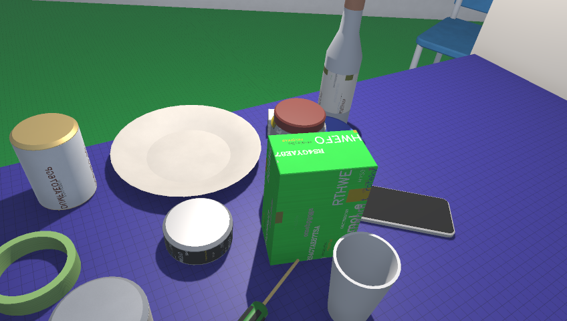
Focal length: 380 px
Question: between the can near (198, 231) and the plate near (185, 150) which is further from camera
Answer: plate

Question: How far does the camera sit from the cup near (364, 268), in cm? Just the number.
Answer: 42.3

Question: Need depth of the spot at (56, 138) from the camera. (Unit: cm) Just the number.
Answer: 45.1

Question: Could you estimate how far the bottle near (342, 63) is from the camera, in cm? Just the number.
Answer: 61.2

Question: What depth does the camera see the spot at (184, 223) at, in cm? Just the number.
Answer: 46.6

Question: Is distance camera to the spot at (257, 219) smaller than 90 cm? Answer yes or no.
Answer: yes

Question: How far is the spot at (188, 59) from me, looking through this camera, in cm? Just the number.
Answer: 229.0

